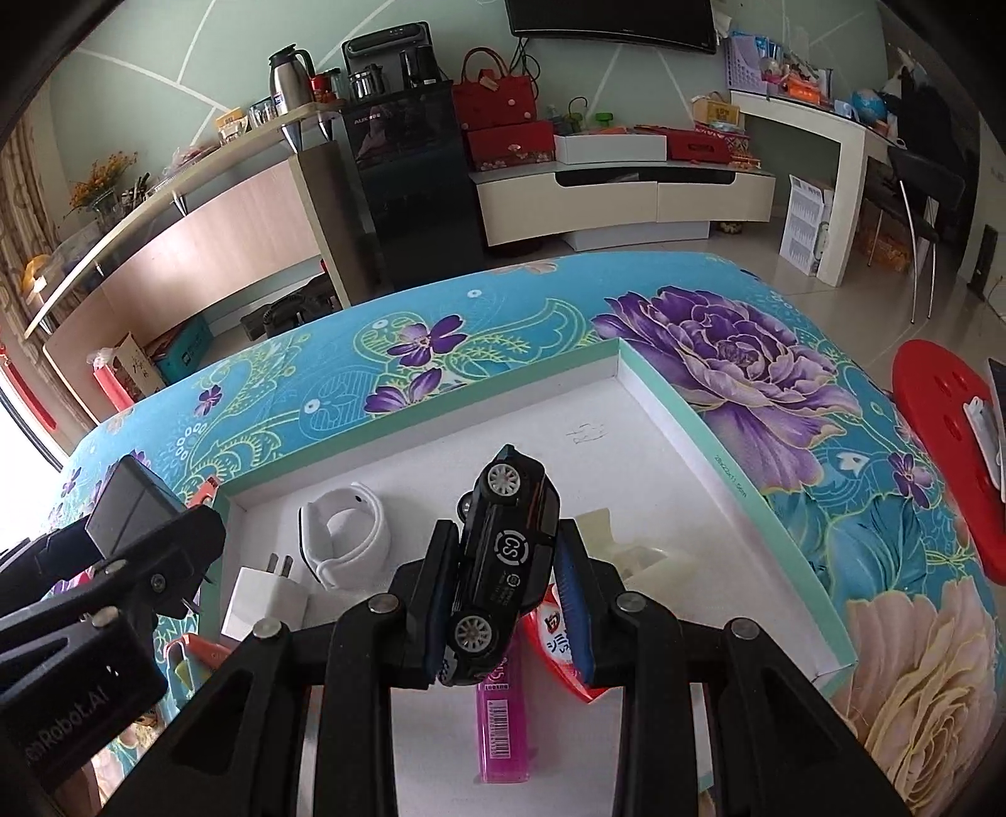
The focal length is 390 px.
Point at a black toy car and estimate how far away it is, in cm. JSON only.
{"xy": [511, 509], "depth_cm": 10.8}
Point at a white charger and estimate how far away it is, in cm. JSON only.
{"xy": [263, 594], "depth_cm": 15.7}
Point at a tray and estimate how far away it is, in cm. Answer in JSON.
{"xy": [616, 438], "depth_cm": 22.1}
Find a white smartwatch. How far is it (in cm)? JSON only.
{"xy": [347, 565], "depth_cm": 16.6}
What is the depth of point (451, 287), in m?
0.359
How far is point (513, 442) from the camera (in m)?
0.231
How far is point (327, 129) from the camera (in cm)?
90.4
